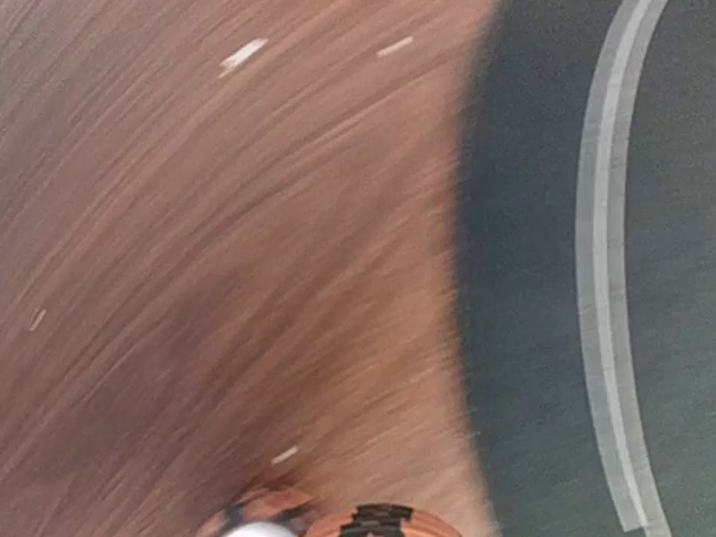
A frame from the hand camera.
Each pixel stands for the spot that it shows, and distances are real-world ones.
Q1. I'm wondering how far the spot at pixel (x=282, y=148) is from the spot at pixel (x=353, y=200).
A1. I'd say 3.1 cm.

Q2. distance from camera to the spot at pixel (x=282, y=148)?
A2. The spot at pixel (x=282, y=148) sits about 17.2 cm away.

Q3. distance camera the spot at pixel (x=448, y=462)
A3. Looks like 15.3 cm.

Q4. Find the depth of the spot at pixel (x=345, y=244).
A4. Somewhere near 16.6 cm.

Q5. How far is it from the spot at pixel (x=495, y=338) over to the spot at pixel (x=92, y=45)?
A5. About 19.8 cm, straight-line.

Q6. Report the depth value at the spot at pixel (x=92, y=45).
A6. It's 18.8 cm away.

